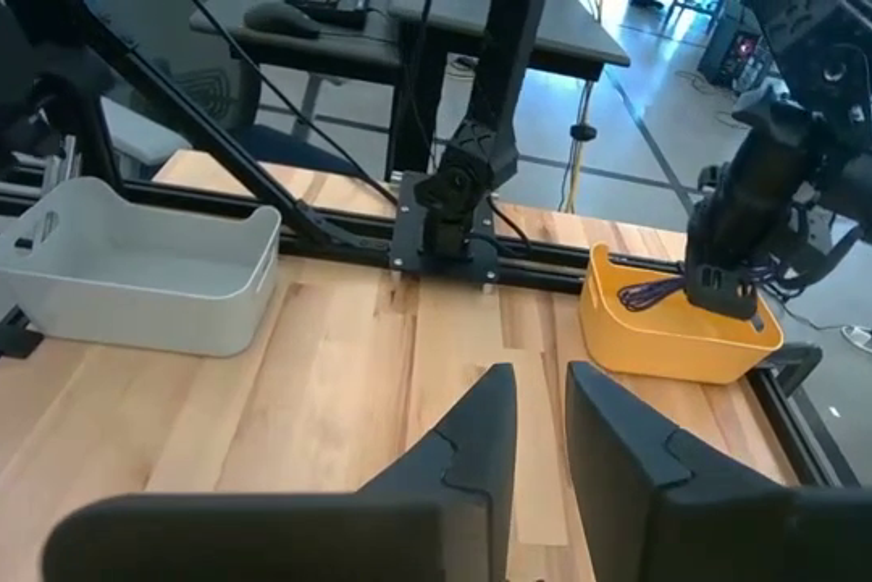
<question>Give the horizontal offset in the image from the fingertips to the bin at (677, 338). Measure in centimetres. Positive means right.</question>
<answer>17.0</answer>
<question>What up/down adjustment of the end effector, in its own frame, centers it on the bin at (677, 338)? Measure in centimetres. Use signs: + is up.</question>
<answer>-16.7</answer>
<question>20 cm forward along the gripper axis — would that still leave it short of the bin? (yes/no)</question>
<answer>Yes</answer>
